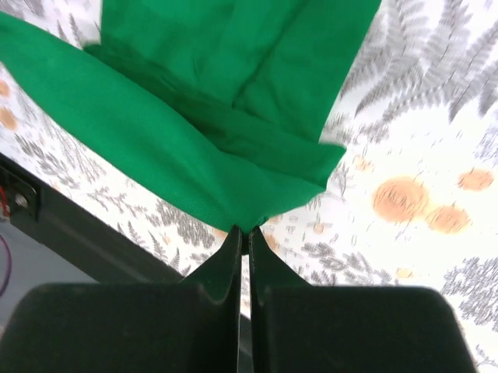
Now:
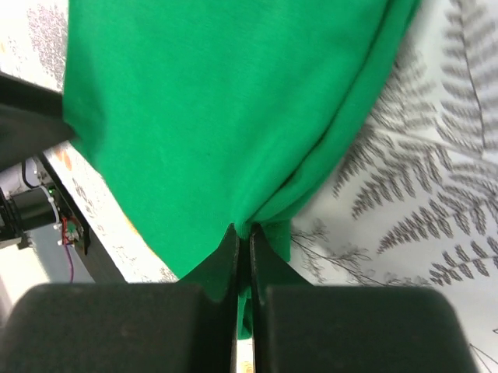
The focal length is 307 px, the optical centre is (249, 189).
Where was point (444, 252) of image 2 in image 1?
[389, 103]
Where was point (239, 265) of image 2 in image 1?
on the gripper
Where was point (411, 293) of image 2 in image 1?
on the gripper
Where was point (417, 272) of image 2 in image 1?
[376, 119]
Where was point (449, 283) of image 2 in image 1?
[391, 119]
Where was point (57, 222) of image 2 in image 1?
out of view
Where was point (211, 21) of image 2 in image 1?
out of view
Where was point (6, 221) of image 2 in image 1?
out of view
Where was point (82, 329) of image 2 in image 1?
on the gripper
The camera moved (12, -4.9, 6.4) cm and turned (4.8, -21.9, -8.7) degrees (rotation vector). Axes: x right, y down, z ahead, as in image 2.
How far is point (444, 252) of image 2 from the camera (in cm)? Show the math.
Match in image 1: (389, 103)
Lens distortion: small
Without the rotation = (389, 103) rotated by (-4.8, 21.9, 8.7) degrees = (581, 147)
Parallax in x = 581 - 444 = 137 px
Pixels from centre = 581 - 249 = 332 px
Depth = (focal length * move right - pixels from centre * move ahead) / parallax = (307 * 12 - 332 * 6.4) / 137 = (3684 - 2124.8) / 137 = 1559.2 / 137 = 11.4 cm
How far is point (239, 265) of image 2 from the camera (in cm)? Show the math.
Match in image 1: it moves with the camera, so can't triangulate
Depth by eye ~ 9.2 cm
